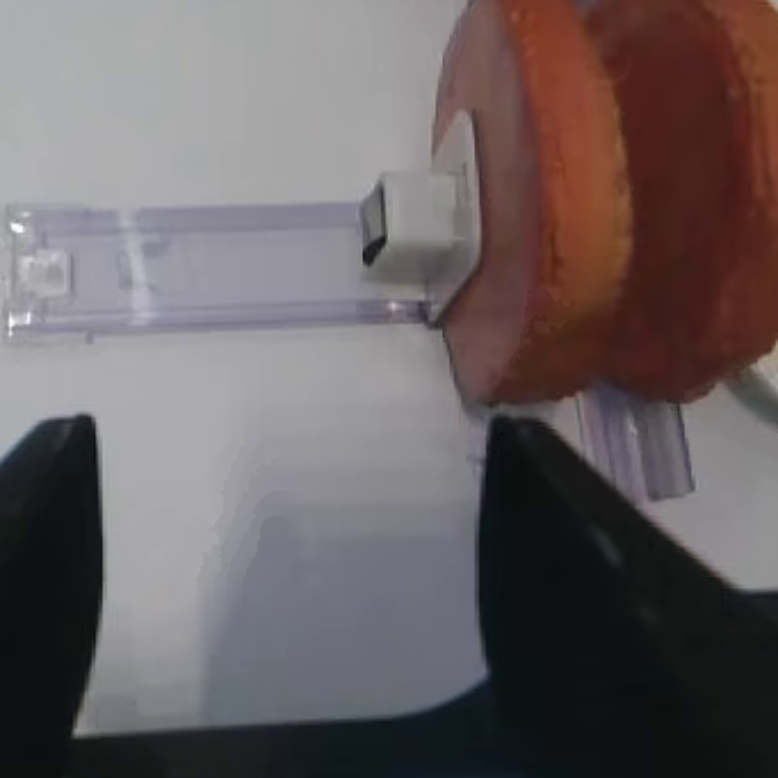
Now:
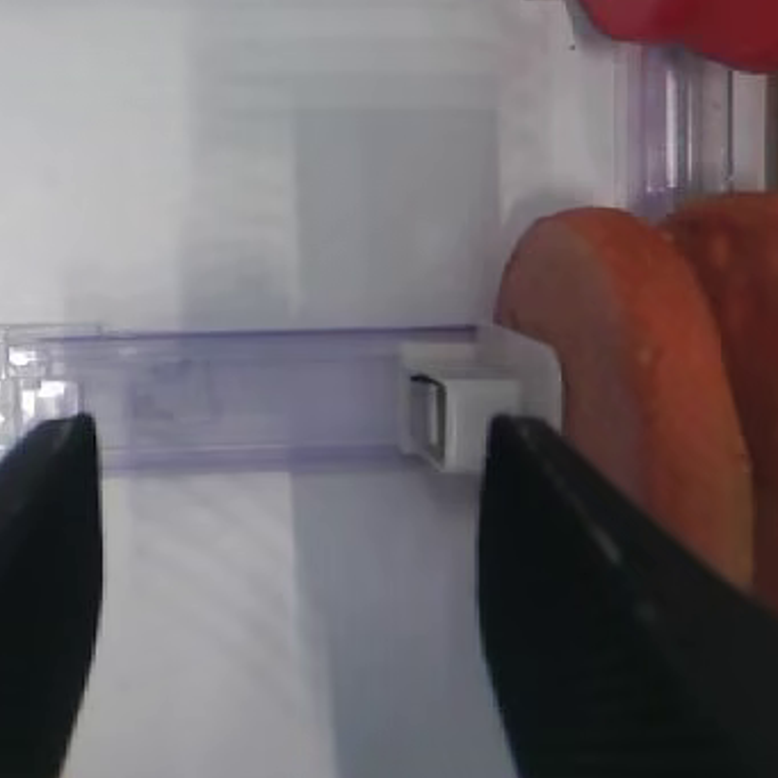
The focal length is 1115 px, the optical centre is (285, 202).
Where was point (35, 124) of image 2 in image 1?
[38, 51]
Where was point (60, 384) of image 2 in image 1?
[53, 253]
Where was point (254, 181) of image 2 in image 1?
[221, 93]
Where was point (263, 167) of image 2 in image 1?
[228, 83]
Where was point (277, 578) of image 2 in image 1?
[254, 431]
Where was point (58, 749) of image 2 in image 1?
on the gripper
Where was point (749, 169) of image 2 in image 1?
hidden
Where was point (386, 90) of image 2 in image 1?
[327, 25]
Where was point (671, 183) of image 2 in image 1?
hidden
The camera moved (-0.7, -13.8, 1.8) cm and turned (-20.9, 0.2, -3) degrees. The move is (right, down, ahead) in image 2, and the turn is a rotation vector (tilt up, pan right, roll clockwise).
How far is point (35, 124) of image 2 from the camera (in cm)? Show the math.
In image 1: (38, 51)
Lens distortion: small
Corrected for the turn = (38, 51) rotated by (20.9, -0.2, 3) degrees = (22, -422)
Disparity in y = -422 - 124 = -546 px
Pixels from centre = -422 - 202 = -624 px
Depth = (focal length × move down - pixels from centre × move ahead) / disparity = (1115 × (-13.8) - (-624) × 1.8) / (-546) = (-15387 - (-1123.2)) / (-546) = -14263.8 / (-546) = 26.1 cm
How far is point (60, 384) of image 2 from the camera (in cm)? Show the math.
In image 1: (53, 253)
Lens distortion: small
Corrected for the turn = (53, 253) rotated by (20.9, -0.2, 3) degrees = (45, -180)
Disparity in y = -180 - 384 = -564 px
Pixels from centre = -180 - 202 = -382 px
Depth = (focal length × move down - pixels from centre × move ahead) / disparity = (1115 × (-13.8) - (-382) × 1.8) / (-564) = (-15387 - (-687.6)) / (-564) = -14699.4 / (-564) = 26.1 cm
